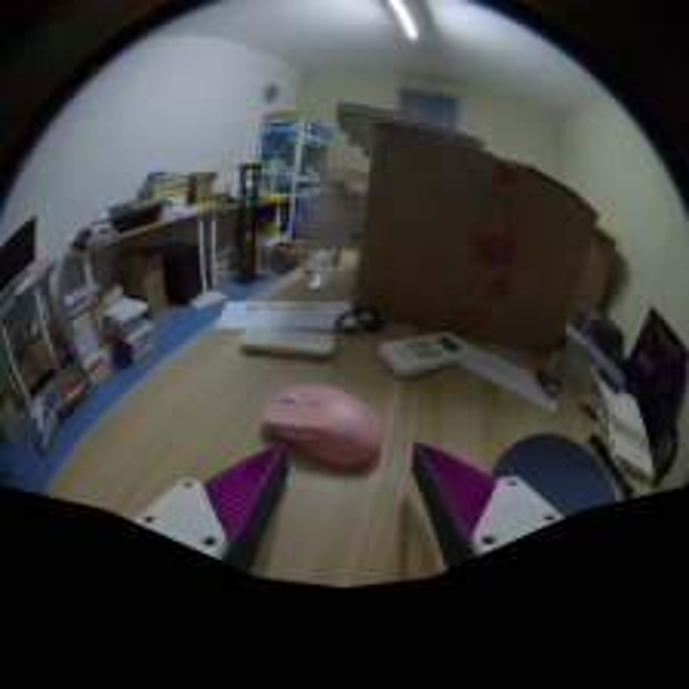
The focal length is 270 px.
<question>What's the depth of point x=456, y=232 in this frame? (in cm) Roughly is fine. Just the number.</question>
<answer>34</answer>
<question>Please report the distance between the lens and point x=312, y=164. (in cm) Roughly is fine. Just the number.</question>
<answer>300</answer>
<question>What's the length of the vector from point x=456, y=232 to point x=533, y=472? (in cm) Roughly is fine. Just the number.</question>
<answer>33</answer>
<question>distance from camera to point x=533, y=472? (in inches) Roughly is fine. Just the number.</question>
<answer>8</answer>
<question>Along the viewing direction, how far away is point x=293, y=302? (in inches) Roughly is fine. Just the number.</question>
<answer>18</answer>
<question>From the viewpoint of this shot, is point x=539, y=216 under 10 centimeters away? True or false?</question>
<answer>false</answer>
